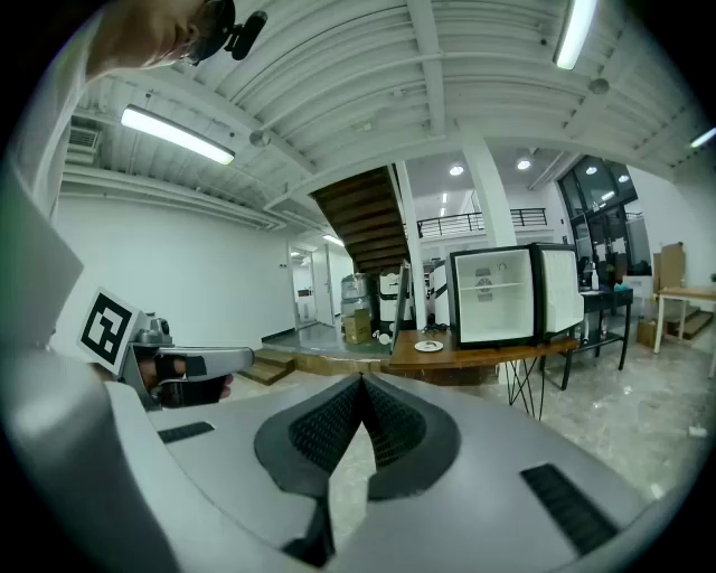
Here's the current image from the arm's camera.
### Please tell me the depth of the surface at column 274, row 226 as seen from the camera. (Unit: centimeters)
365.2 cm

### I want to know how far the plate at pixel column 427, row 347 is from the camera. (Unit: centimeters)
99.4 cm

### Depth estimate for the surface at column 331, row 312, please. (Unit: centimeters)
466.7 cm

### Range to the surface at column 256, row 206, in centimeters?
317.6 cm

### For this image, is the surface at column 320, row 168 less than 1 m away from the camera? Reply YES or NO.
NO

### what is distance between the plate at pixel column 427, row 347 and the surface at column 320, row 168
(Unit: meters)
3.002 m

